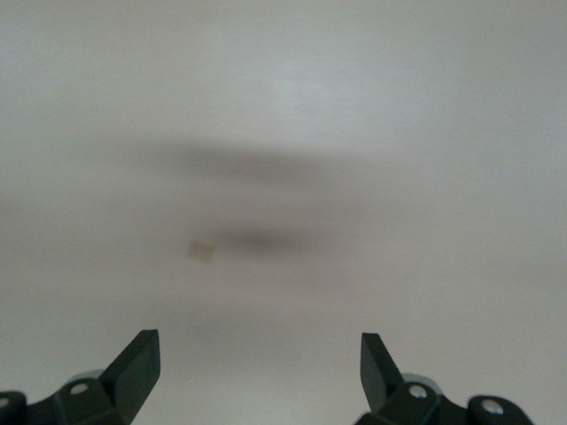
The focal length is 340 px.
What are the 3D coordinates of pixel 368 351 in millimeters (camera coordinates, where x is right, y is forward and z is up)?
(32, 132, -53)

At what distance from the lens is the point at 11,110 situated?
37.8 centimetres

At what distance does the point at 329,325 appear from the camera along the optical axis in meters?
0.445

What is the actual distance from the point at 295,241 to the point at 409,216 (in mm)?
140

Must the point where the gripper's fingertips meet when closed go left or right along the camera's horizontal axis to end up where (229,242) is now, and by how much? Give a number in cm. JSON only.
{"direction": "left", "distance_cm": 5.7}

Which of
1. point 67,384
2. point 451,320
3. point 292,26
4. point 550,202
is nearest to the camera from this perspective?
point 67,384

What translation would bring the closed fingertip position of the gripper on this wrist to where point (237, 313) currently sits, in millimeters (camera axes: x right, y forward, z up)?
(-51, 277, -69)

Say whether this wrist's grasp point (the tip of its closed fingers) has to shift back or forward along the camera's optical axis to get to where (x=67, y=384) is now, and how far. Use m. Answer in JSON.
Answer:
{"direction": "back", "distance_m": 0.059}

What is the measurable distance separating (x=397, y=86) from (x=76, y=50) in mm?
347

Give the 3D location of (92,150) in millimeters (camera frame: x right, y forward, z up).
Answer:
(-221, 389, 72)

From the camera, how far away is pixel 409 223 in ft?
1.346

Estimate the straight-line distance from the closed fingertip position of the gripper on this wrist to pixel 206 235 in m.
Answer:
0.266

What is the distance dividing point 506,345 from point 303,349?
0.890ft

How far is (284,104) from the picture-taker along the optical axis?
0.376 meters

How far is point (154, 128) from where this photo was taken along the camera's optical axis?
0.383 metres

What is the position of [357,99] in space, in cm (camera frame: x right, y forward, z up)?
(7.9, 37.5, 12.5)

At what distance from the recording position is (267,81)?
370 mm

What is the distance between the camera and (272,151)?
0.389 m

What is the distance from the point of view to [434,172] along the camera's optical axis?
0.395m

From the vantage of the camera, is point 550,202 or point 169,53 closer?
point 169,53

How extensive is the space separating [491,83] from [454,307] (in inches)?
10.71

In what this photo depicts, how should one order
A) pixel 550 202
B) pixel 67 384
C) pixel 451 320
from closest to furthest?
pixel 67 384 → pixel 550 202 → pixel 451 320

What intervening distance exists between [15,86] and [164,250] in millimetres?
240

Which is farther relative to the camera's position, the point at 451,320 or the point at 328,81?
the point at 451,320

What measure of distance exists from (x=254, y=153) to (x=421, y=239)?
0.225 metres

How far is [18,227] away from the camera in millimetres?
412

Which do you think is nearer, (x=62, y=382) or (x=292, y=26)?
(x=292, y=26)
